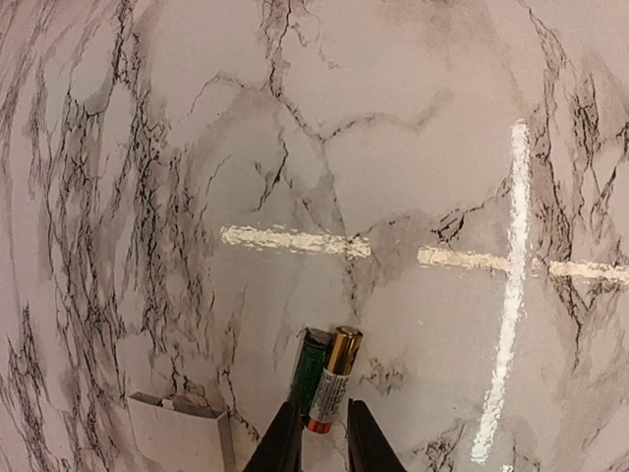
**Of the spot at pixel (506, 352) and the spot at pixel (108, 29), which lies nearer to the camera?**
the spot at pixel (506, 352)

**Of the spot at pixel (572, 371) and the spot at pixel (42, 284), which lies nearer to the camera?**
the spot at pixel (572, 371)

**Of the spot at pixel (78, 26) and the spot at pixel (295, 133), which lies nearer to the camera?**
the spot at pixel (295, 133)

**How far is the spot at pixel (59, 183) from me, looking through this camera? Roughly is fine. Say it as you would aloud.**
sixteen centimetres

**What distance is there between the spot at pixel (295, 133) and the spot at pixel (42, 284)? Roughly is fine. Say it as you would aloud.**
nineteen centimetres

